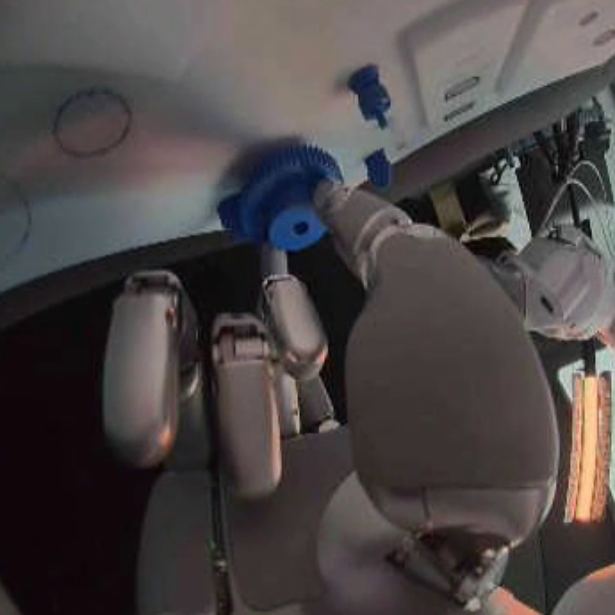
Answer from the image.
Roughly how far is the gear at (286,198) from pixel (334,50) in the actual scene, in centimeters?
6.4 cm
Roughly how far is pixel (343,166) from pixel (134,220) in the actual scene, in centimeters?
15.4 cm
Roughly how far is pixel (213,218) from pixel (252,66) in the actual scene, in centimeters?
11.2 cm
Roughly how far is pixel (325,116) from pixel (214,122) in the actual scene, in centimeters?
5.7 cm
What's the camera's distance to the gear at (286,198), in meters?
About 0.120 m from the camera.
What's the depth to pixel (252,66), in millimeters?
Roughly 62 mm from the viewpoint.
